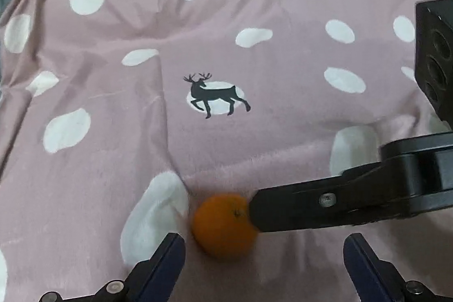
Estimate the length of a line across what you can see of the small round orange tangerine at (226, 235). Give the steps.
Actual span ≈ 4.3 cm
Opposite edges: (212, 195), (234, 259)
Span in pixels = √((234 − 212)² + (259 − 195)²) = 68 px
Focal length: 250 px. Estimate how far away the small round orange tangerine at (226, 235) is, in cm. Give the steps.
Depth = focal length × actual span ÷ span in pixels = 250 × 4.3 ÷ 68 = 15.8 cm
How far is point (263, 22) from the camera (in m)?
0.42
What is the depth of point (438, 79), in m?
0.12
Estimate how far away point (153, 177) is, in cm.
17.1
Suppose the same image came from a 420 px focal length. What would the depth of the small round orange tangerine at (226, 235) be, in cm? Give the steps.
Depth = focal length × actual span ÷ span in pixels = 420 × 4.3 ÷ 68 = 26.6 cm
